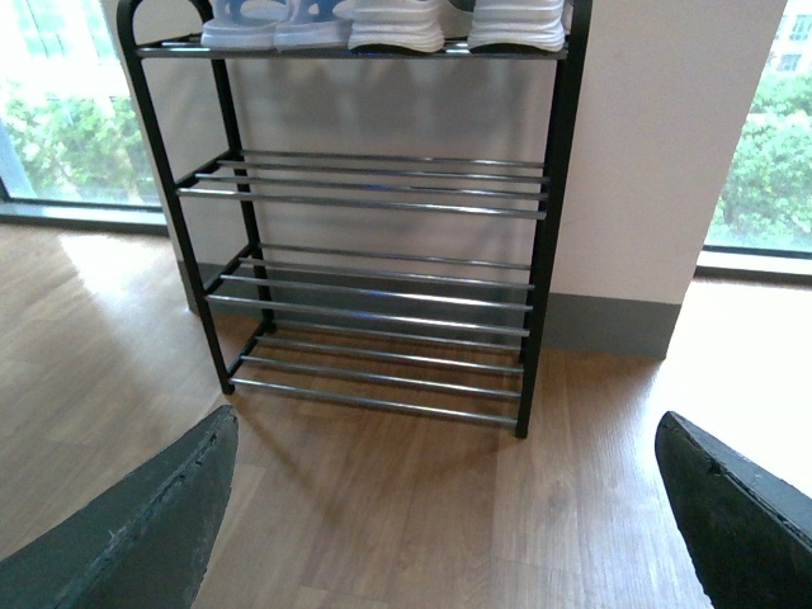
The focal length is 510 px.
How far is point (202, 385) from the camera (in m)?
0.914
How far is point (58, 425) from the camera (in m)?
0.840
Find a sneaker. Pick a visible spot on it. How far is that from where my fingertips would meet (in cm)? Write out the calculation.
Where the fingertips would meet: pixel (446, 424), depth ≈ 10.0 cm
Sneaker: pixel (503, 22), depth ≈ 48.0 cm
Ahead = object depth − fingertip depth = 48.0 − 10.0 = 38.0 cm
Right of the fingertips ≈ 8.5 cm
Down from the fingertips ≈ -29.9 cm
Total distance = √(ahead² + right² + down²) = √(38.0² + 8.5² + (-29.9)²) = 49.1 cm
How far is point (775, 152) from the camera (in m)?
1.002
